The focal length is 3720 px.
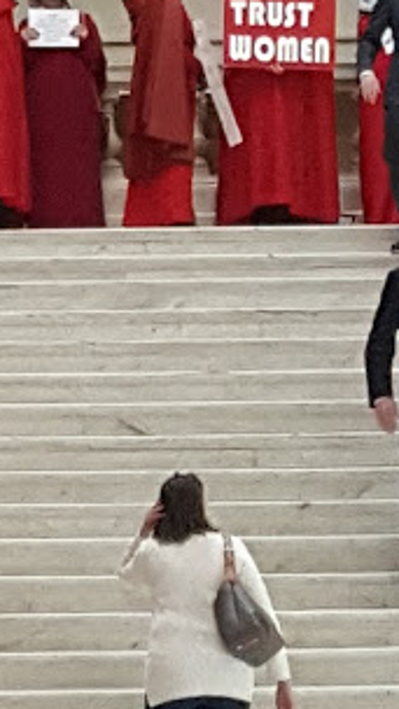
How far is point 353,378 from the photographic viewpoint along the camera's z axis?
15.2 metres

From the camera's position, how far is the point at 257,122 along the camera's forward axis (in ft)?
61.5

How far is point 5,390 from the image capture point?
1512cm

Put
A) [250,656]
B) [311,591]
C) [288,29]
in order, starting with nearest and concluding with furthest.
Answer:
[250,656], [311,591], [288,29]

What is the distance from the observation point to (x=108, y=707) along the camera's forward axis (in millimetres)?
12954

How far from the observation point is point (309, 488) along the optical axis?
14.4 metres

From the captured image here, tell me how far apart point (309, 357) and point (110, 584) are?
2.02m

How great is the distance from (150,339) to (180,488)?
4072 mm

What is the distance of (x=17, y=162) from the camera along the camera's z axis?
18.6 m

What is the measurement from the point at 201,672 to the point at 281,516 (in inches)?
109

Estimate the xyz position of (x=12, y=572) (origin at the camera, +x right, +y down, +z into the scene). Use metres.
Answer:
(-0.69, 0.81, 13.87)

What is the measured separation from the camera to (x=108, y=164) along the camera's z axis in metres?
20.0

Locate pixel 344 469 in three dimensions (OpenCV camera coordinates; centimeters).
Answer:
(56, 45, 1449)

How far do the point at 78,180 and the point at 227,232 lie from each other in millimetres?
2439

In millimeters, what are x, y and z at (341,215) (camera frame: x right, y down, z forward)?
(779, -759, 20367)

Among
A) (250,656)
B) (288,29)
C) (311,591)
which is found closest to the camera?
(250,656)

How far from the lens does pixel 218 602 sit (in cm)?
1142

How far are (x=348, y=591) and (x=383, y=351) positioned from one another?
2.97ft

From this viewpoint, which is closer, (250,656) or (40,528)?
(250,656)

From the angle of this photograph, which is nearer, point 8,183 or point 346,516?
point 346,516

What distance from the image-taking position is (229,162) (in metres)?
18.9

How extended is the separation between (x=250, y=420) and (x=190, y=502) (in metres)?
3.32
